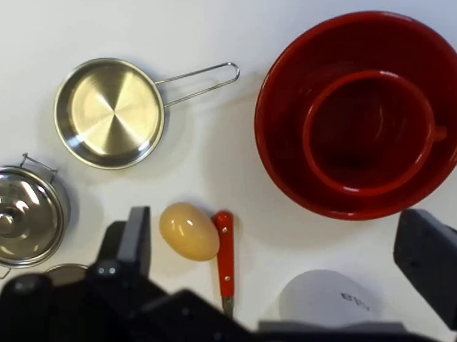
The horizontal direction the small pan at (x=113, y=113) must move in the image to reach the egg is right.
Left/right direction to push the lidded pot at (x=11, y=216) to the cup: right.
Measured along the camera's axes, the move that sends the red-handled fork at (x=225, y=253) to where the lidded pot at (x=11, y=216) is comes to 7.8 inches to the left, 1.5 inches up and 0.8 inches back.
